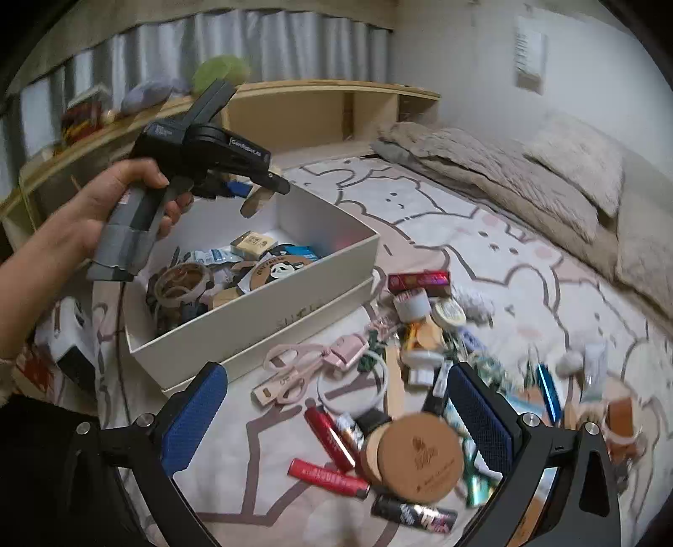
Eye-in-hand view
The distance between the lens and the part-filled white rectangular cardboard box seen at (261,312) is 25 centimetres.
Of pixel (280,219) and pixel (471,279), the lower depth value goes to pixel (471,279).
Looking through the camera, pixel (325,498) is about 19 centimetres away.
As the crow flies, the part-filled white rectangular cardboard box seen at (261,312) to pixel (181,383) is 12 centimetres.
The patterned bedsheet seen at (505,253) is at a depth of 49 centimetres.
